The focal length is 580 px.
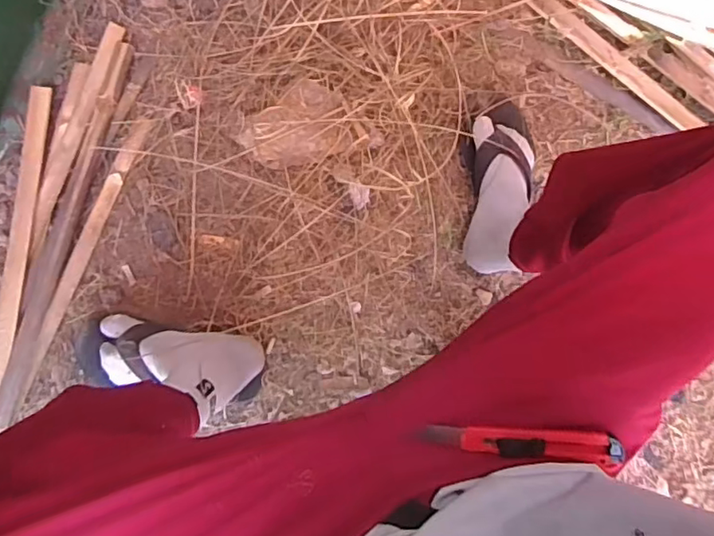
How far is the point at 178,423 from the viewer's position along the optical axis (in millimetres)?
703

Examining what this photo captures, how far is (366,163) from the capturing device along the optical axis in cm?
81.5

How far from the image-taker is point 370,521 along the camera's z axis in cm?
49.7

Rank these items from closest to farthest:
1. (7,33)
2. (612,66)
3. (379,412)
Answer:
(379,412) < (7,33) < (612,66)

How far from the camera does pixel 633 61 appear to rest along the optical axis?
83.0 cm

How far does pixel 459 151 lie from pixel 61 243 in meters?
0.598

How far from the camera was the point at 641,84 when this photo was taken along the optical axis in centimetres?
83.6

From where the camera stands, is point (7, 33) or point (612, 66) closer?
point (7, 33)

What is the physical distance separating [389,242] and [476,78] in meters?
0.283

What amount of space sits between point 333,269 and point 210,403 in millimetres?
249

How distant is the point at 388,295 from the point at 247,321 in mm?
209

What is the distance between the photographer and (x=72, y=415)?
0.672 m

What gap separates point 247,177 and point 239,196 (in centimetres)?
3.1

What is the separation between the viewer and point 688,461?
2.908ft

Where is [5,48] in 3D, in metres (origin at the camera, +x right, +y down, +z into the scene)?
(-0.459, -0.289, 0.738)

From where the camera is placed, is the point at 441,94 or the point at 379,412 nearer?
the point at 379,412

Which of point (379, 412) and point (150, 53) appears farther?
point (150, 53)

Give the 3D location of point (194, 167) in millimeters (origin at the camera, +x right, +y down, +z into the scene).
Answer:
(-235, -149, 834)

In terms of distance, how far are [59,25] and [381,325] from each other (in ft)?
2.147

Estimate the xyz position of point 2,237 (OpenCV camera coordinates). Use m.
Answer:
(-0.508, -0.049, 0.850)

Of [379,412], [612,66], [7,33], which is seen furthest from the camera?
[612,66]

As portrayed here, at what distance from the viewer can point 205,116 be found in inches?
33.37

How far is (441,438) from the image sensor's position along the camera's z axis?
1.637ft
